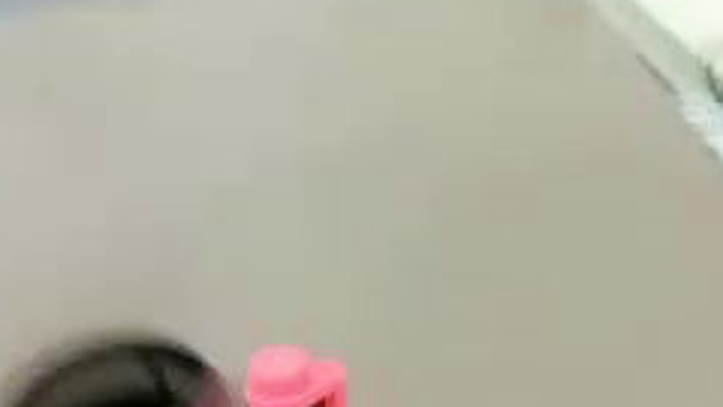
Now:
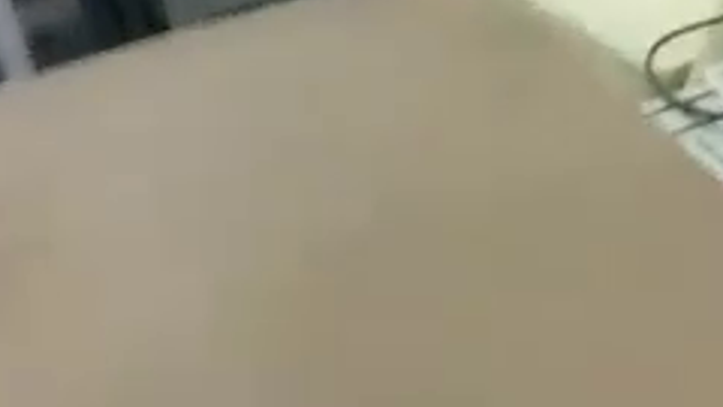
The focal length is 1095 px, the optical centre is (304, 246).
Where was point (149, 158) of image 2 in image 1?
[220, 57]
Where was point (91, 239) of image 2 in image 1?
[156, 114]
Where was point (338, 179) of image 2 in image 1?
[375, 97]
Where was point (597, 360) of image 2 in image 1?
[551, 272]
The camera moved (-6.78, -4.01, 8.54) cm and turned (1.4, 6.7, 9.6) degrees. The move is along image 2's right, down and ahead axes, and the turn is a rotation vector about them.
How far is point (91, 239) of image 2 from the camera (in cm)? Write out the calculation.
Same point in image 1: (156, 114)
Lens distortion: small
Without the rotation = (156, 114) rotated by (-1.4, -6.7, -9.6) degrees = (6, 176)
Disparity in x = 6 - 91 = -85 px
Pixels from centre = 6 - 304 = -298 px
Depth = (focal length * move right - pixels from centre * move ahead) / disparity = (1095 * (-6.78) - (-298) * 8.54) / (-85) = (-7424.1 - (-2544.92)) / (-85) = -4879.18 / (-85) = 57.4 cm
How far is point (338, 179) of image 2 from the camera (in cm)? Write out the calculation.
Same point in image 1: (375, 97)
Lens distortion: small
Without the rotation = (375, 97) rotated by (-1.4, -6.7, -9.6) degrees = (224, 125)
Disparity in x = 224 - 338 = -114 px
Pixels from centre = 224 - 304 = -80 px
Depth = (focal length * move right - pixels from centre * move ahead) / disparity = (1095 * (-6.78) - (-80) * 8.54) / (-114) = (-7424.1 - (-683.2)) / (-114) = -6740.9 / (-114) = 59.1 cm
